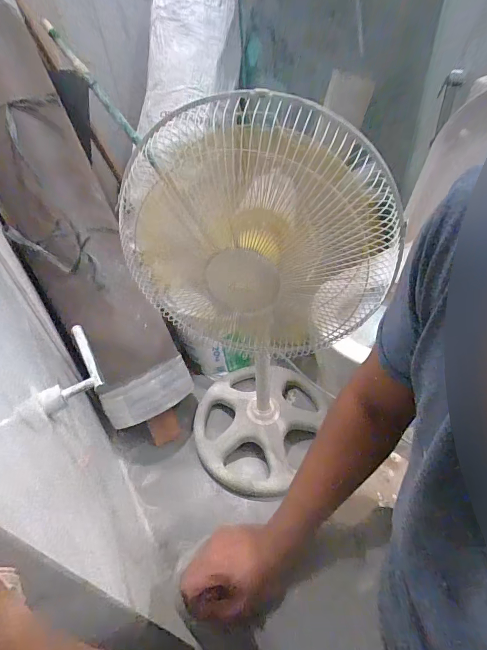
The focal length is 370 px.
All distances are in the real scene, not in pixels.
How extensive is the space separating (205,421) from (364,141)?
878mm

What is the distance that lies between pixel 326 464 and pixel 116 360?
2.324 feet

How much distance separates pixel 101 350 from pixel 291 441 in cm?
60.8

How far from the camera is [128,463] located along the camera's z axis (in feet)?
3.404

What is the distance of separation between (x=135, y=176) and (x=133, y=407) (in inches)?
27.51

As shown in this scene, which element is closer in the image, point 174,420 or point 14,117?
point 14,117

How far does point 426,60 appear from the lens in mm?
1053

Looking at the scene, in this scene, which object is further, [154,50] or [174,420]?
[154,50]

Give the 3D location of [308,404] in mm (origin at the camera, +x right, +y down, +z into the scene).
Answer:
(211, 258, 1204)

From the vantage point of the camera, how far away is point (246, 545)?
46.3 centimetres

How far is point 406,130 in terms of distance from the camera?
1.235m

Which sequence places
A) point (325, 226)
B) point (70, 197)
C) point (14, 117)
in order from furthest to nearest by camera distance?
point (70, 197) → point (14, 117) → point (325, 226)

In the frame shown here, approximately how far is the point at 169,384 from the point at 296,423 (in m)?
0.382

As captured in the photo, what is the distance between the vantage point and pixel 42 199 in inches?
36.36

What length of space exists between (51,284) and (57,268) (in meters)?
0.053

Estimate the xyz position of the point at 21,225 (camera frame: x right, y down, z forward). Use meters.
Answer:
(-0.570, -0.256, 0.955)

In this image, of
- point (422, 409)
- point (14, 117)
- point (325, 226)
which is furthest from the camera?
point (14, 117)

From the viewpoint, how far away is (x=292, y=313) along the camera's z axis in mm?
672

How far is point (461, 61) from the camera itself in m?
1.010

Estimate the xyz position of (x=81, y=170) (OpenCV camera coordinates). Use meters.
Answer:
(-0.445, -0.424, 1.026)

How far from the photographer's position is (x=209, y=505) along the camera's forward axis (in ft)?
3.366

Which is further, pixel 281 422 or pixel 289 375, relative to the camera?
pixel 289 375

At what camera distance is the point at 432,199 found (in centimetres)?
101.9
